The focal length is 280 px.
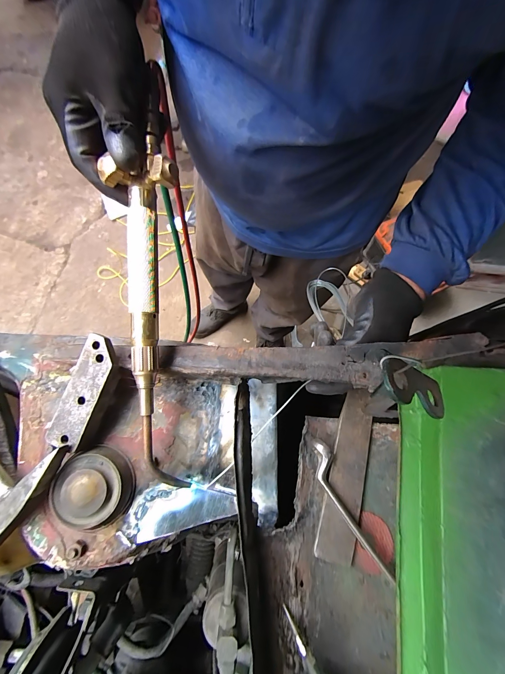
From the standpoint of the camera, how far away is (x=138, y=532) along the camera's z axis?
277 mm

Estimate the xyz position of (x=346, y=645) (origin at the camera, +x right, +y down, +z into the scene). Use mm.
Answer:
(94, 311, 282)

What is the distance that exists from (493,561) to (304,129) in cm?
37.2

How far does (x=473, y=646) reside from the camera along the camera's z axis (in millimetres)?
173

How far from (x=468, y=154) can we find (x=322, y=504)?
1.322 ft

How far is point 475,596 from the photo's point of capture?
18.3 centimetres

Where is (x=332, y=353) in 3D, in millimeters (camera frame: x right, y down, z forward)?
(83, 17, 290)

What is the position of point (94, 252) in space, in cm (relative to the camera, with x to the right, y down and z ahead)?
(-87.1, -46.7, 153.4)

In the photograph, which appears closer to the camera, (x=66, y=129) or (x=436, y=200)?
(x=66, y=129)

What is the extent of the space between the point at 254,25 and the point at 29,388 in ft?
1.27

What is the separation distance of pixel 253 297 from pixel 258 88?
108.8 centimetres

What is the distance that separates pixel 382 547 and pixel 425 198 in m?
0.40

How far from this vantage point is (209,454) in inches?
12.23

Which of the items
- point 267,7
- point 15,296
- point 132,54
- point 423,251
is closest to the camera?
point 267,7

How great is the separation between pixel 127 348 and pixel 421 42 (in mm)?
339

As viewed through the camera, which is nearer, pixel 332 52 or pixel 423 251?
pixel 332 52

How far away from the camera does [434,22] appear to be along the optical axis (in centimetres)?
16.1

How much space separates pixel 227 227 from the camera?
555 millimetres

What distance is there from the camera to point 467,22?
16.3 centimetres

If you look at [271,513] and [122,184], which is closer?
[122,184]

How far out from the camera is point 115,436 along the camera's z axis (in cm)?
29.8

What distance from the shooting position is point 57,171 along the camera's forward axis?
1.74 m

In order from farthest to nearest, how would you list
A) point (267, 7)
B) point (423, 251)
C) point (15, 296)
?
point (15, 296), point (423, 251), point (267, 7)
